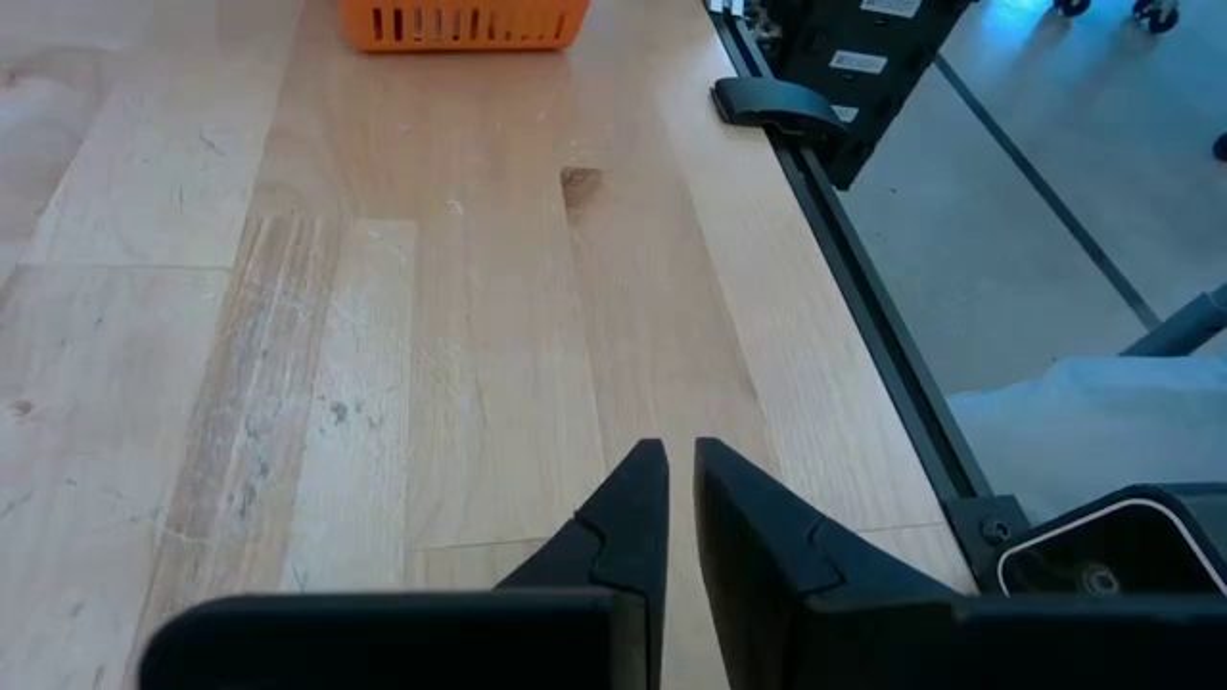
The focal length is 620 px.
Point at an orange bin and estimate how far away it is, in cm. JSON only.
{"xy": [530, 35], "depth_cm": 25.1}
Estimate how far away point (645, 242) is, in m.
0.207
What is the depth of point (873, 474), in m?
0.170
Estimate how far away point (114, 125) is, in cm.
18.6
